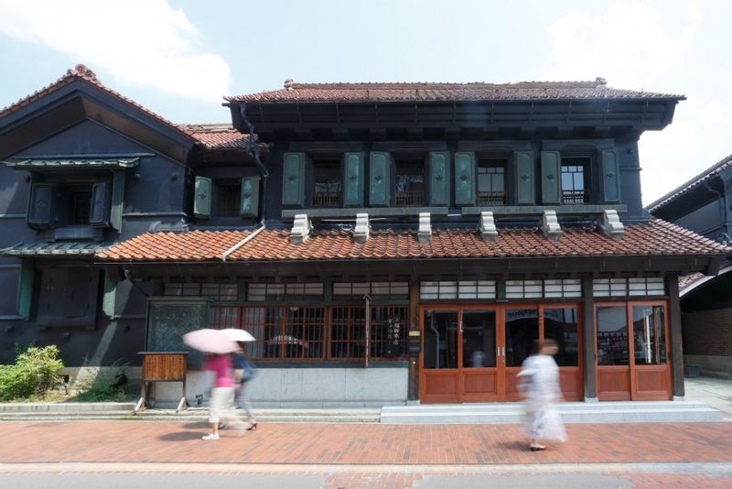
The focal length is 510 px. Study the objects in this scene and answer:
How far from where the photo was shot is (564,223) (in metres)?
13.3

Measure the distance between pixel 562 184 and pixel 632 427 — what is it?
21.9 feet

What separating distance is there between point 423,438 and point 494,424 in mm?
1923

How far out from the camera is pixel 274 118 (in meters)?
13.6

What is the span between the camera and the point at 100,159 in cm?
1452

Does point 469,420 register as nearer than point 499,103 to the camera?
Yes

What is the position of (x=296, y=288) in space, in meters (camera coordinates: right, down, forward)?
(-1.71, 1.08, 12.37)

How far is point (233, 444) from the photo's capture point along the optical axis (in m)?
8.70

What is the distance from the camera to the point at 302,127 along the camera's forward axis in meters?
13.8

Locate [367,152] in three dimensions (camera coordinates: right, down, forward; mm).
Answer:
(38, -2534, 13969)

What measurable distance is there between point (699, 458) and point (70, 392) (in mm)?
14056

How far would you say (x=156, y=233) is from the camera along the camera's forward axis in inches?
548

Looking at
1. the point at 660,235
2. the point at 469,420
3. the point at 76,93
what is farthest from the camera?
the point at 76,93

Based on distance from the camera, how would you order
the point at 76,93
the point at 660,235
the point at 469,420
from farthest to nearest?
the point at 76,93, the point at 660,235, the point at 469,420

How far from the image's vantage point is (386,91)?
1617 cm

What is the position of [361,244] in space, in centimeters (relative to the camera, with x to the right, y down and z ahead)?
(-10, -1, 1241)

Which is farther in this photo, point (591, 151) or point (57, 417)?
point (591, 151)

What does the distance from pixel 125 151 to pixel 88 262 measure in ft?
11.1

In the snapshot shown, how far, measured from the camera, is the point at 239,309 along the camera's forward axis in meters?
12.3

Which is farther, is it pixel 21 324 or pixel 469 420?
pixel 21 324

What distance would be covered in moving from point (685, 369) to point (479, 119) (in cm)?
1197

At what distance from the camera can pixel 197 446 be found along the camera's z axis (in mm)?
8609

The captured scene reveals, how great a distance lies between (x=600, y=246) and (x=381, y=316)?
17.3ft
